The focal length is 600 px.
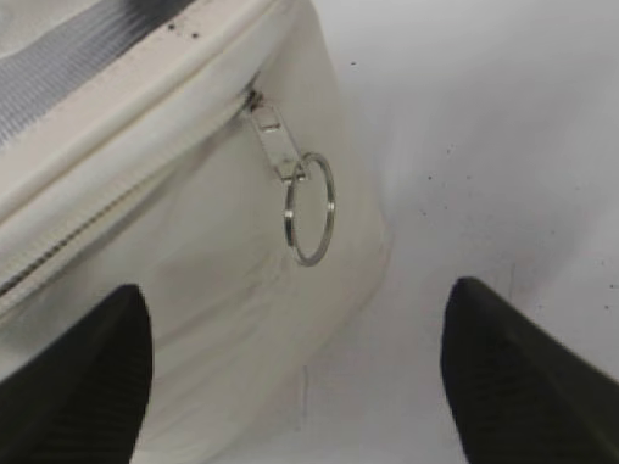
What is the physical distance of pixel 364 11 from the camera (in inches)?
10.22

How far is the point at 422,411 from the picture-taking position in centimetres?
17.6

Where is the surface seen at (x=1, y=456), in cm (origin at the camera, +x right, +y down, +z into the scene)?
(-3.4, 2.5, 6.8)

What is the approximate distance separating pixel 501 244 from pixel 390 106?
2.85 inches

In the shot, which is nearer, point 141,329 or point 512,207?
point 141,329

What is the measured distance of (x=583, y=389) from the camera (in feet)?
0.266

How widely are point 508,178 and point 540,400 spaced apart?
0.137 m

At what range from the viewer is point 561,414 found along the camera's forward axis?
0.075 m

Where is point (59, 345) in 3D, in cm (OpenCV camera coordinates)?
(-3.9, 1.8, 9.4)

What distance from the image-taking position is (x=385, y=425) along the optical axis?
0.177 meters

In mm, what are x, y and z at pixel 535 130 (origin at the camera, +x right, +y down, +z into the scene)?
(80, -36, 211)

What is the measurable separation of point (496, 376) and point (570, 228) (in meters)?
0.114

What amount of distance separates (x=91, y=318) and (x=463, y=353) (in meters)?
0.066

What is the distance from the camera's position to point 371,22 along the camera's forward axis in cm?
25.6

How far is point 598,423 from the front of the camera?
7.3 cm

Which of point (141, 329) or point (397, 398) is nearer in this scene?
point (141, 329)

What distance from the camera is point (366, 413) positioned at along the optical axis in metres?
0.180

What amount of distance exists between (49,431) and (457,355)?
70mm

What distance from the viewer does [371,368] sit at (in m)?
0.184
